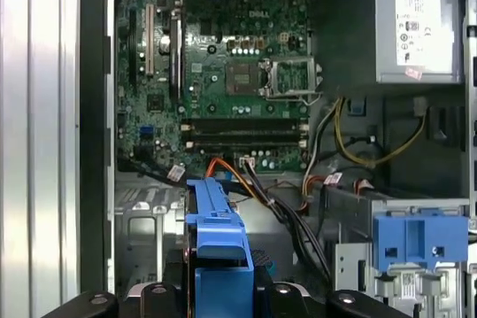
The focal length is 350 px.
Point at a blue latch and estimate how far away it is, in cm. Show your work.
Position in the image: (224, 287)
Endpoints: (197, 261), (250, 257)
Span in pixels = sqrt((250 - 197)^2 + (261 - 257)^2) = 53 px
Real span: about 2.0 cm
Distance from the camera = focal length * real span / span in pixels = 350 * 2.0 / 53 = 13.2 cm
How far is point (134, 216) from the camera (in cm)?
45.3
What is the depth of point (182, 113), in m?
0.444
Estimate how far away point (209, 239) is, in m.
0.136
